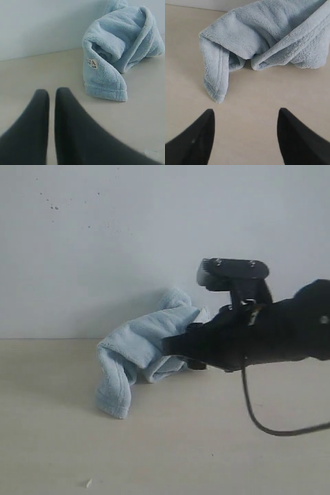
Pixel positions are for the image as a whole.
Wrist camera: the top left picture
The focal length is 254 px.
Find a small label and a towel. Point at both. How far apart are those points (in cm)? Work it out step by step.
Small label: pixel (92, 64), depth ≈ 49.1 cm
Towel: pixel (119, 52), depth ≈ 51.4 cm
Difference in the image plane ≈ 6.2 cm
Depth difference = 51.4 - 49.1 = 2.3 cm
Straight-line distance = sqrt(difference in the image plane^2 + depth difference^2) = sqrt(6.2^2 + 2.3^2) = 6.6 cm
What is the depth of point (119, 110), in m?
0.458
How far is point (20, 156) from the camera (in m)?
0.062
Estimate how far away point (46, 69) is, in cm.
63.4
